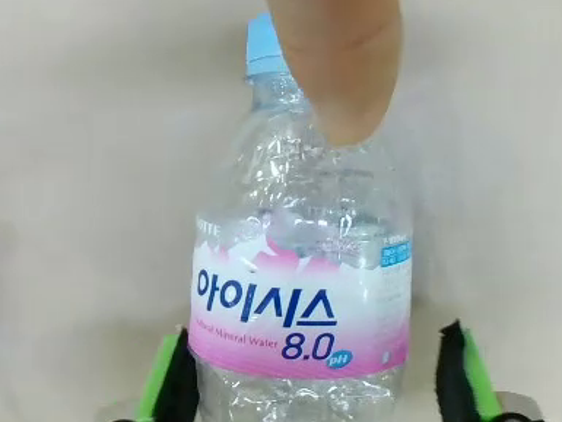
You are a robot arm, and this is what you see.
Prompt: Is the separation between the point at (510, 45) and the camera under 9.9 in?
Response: yes

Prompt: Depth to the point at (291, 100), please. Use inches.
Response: Close to 4.9 in.

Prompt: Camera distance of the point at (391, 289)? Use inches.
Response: 4.8 in or so.

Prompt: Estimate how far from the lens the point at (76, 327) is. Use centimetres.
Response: 16.8 cm, roughly.

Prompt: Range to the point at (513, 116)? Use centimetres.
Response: About 15.9 cm.

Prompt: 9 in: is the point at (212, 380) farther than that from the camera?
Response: no

